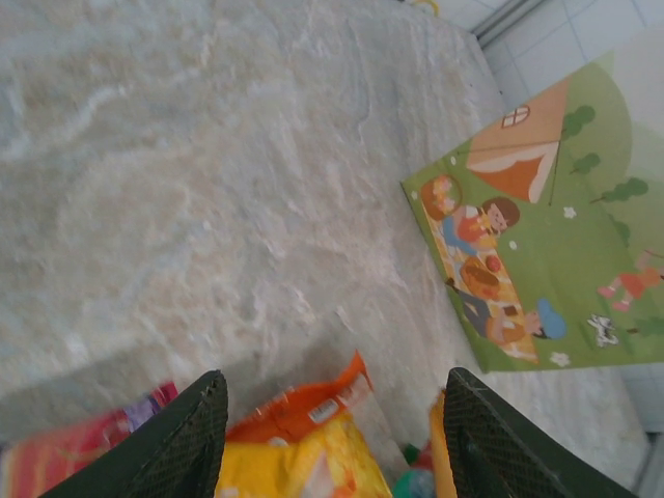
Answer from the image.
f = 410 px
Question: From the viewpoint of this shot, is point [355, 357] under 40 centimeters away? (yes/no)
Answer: yes

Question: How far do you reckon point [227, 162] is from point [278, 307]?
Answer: about 10.9 centimeters

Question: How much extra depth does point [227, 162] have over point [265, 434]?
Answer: about 6.3 centimeters

